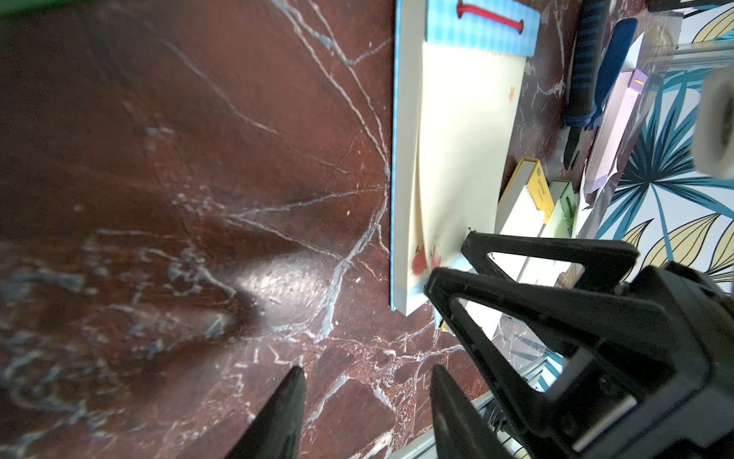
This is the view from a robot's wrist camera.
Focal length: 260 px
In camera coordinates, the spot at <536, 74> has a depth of 0.192 meters.
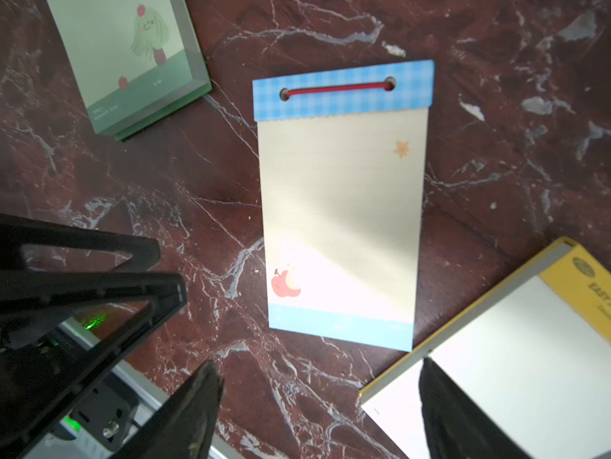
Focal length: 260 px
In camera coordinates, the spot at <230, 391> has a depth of 0.218 meters.
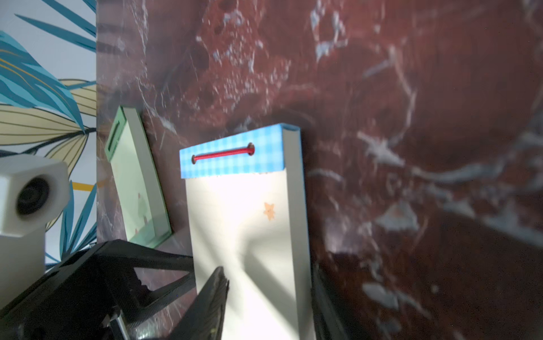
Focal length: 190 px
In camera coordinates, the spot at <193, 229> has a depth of 0.140 meters.
